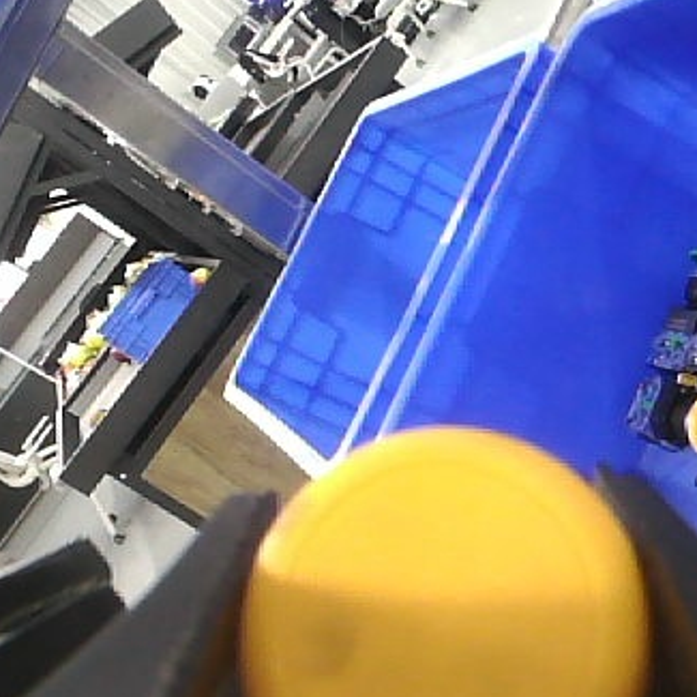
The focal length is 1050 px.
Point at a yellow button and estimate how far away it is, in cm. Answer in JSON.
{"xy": [449, 625], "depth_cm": 9.4}
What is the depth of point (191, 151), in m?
1.016
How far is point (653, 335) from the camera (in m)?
0.642
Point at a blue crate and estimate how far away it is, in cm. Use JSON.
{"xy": [348, 309], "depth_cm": 103.0}
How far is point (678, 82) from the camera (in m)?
0.629
